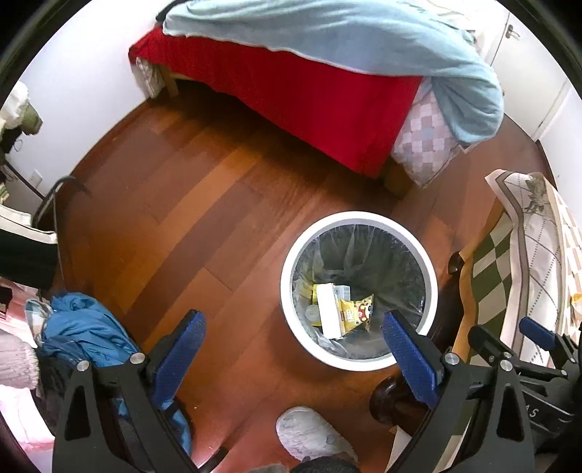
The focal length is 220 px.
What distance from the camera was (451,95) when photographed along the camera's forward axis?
27.5 centimetres

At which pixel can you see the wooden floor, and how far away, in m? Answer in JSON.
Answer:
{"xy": [175, 233], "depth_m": 0.655}

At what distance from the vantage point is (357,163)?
23.20 inches

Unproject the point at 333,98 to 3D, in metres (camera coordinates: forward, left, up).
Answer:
(0.465, -0.101, 0.373)

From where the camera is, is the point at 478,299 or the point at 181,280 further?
the point at 181,280

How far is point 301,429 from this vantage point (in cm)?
39.0

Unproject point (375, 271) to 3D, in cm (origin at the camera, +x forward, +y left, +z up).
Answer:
(45.1, -17.4, -5.2)

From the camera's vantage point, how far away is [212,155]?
779 mm

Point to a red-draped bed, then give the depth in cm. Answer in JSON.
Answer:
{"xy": [291, 91], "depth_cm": 52.2}

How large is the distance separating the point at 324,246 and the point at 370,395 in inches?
16.94

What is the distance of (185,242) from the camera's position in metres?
0.64

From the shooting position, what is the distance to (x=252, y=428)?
0.44 m

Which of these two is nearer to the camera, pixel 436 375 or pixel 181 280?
pixel 436 375

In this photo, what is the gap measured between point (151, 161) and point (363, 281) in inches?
37.65

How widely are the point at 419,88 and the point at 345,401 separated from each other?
2.527 feet

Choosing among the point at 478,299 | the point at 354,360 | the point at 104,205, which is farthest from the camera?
the point at 104,205

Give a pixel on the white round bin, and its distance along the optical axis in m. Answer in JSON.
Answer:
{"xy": [358, 364], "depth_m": 0.268}

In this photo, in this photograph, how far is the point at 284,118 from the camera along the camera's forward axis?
2.072 feet

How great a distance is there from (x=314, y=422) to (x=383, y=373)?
22.7 centimetres

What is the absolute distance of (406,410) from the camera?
1.190 feet
